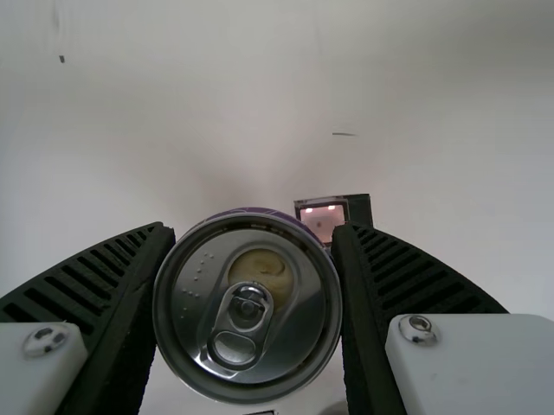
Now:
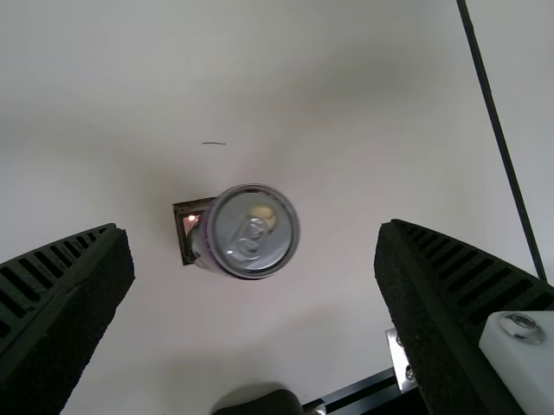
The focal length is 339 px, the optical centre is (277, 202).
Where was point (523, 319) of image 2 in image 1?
on the gripper
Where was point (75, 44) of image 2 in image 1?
[203, 25]
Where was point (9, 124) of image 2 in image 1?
[144, 113]
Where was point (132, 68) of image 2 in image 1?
[259, 49]
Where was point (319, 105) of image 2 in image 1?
[473, 86]
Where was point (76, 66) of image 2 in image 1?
[204, 49]
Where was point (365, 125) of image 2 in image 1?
[532, 112]
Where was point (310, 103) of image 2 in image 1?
[460, 84]
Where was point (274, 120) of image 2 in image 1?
[414, 106]
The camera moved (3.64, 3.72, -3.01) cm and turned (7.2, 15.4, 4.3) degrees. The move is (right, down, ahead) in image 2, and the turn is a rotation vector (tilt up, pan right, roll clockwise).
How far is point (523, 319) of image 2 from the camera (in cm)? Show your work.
Match in image 1: it moves with the camera, so can't triangulate
Depth ≈ 6.7 cm
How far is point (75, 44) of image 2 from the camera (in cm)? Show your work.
Match in image 1: (203, 25)
Lens distortion: small
Without the rotation = (203, 25) rotated by (-7.2, -15.4, -4.3) degrees = (94, 71)
Parallax in y = 71 - 44 = 27 px
Pixels from centre = 71 - 202 = -131 px
Depth = (focal length * move down - pixels from centre * move ahead) / parallax = (339 * 3.72 - (-131) * (-3.01)) / 27 = (1261.08 - 394.31) / 27 = 866.77 / 27 = 32.1 cm
